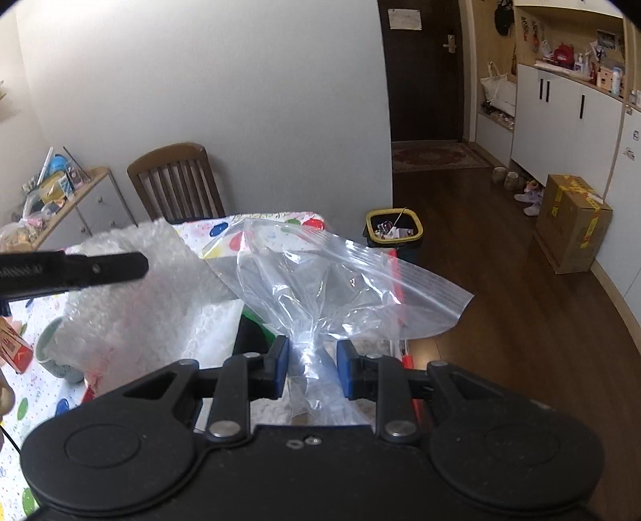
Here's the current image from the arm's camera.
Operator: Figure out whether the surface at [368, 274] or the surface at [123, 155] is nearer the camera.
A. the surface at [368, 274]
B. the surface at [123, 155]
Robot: A
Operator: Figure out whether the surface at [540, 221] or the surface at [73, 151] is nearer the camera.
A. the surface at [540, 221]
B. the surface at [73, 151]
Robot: B
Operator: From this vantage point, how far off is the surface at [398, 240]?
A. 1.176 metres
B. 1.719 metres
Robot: A
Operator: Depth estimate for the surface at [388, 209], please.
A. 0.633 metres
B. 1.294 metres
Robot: B
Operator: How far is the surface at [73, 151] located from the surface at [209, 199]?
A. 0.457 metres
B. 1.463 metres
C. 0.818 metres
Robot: C
